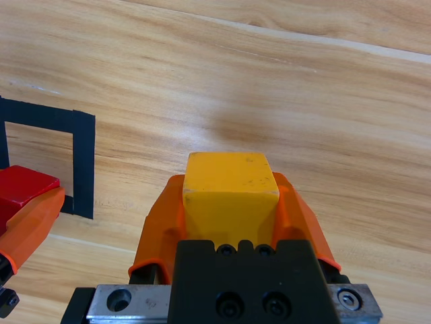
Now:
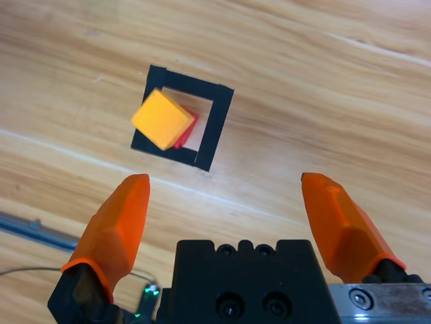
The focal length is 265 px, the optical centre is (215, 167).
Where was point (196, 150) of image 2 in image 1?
[71, 195]
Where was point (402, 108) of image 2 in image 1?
[330, 116]
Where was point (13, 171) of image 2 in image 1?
out of view
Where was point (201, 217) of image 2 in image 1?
[100, 269]
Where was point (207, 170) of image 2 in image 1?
[91, 217]
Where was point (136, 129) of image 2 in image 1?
out of view
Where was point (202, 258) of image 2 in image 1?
on the gripper
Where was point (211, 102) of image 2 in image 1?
[70, 134]
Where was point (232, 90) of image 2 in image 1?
[93, 116]
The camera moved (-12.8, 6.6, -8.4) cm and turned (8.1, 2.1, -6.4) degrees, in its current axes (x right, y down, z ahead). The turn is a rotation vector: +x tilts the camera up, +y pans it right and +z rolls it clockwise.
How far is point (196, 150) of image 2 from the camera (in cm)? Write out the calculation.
Match in image 1: (71, 195)
Lens distortion: small
Corrected for the turn = (71, 195) rotated by (-8.1, -2.1, 6.4) degrees = (50, 217)
Shift in x = 50 - 196 = -146 px
Pixels from centre = 50 - 215 = -165 px
Depth = (focal length × move right - pixels from centre × move ahead) / shift = (265 × (-12.8) - (-165) × (-8.4)) / (-146) = (-3392 - 1386) / (-146) = -4778 / (-146) = 32.7 cm
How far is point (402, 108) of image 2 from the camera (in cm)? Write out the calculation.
Match in image 1: (330, 116)
Lens distortion: small
Corrected for the turn = (330, 116) rotated by (-8.1, -2.1, 6.4) degrees = (320, 167)
Shift in x = 320 - 402 = -82 px
Pixels from centre = 320 - 215 = 105 px
Depth = (focal length × move right - pixels from centre × move ahead) / shift = (265 × (-12.8) - 105 × (-8.4)) / (-82) = (-3392 - (-882)) / (-82) = -2510 / (-82) = 30.6 cm
